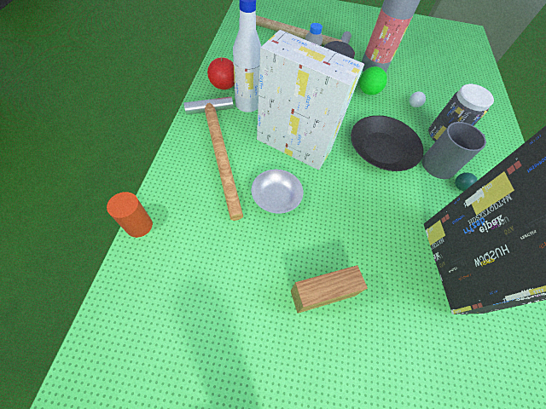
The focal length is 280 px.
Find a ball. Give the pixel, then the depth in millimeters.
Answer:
(465, 181), 586 millimeters

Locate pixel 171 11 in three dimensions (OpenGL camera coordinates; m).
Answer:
(-0.788, 1.506, -2.212)

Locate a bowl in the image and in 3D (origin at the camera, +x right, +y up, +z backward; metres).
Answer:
(277, 191), at (0.009, 0.027, -0.573)

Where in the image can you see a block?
(328,289)

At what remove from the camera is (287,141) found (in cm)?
59.2

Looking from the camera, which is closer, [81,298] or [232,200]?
[232,200]

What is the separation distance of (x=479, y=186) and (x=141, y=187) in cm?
58.5

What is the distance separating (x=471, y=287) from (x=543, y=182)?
0.19 m

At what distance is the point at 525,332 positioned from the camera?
47.7 centimetres

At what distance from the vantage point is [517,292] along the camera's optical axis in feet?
1.20

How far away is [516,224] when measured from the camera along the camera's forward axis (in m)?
0.37

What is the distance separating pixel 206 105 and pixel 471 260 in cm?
59.6

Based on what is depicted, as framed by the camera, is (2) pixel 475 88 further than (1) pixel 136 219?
Yes

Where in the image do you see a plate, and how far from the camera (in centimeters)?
[386,143], 66.0 centimeters

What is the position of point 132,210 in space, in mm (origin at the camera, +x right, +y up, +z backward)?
(-221, -9, -447)

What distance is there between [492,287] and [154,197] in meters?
0.57

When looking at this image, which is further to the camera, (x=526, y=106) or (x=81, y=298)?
(x=526, y=106)

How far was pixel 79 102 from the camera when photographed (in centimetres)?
166.8

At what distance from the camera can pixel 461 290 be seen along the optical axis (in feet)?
1.51

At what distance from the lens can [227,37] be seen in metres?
0.82

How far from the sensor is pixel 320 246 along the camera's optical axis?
525mm
